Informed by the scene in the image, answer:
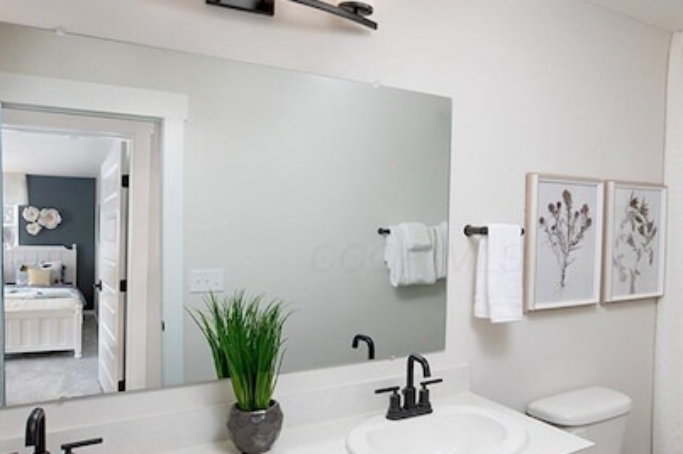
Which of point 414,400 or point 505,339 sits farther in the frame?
point 505,339

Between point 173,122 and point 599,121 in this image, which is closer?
point 173,122

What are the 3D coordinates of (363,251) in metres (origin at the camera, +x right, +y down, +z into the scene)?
(0.08, 0.08, 1.75)

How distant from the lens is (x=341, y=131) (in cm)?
171

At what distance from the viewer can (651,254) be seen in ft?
7.62

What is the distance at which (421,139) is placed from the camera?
5.97 ft

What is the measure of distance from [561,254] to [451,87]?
0.80m

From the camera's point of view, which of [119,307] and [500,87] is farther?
[500,87]

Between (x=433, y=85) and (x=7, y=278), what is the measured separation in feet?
4.35

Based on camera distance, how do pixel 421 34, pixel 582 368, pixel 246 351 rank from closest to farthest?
pixel 246 351, pixel 421 34, pixel 582 368

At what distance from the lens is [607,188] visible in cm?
220

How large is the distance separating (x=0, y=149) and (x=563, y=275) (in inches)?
72.7

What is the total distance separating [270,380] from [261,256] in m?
0.36

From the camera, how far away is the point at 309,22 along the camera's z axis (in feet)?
5.42

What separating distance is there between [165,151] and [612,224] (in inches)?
70.3

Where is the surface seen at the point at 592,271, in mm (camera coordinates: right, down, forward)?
(1057, 188, 2157)

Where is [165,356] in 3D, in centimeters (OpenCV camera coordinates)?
(-46, 35, 150)

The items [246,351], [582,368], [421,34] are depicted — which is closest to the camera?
[246,351]

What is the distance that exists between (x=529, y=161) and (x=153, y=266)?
1.37m

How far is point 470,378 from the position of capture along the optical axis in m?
1.90

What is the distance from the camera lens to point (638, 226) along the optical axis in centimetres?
229

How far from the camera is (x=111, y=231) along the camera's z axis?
1528 mm

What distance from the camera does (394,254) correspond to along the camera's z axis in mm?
1794
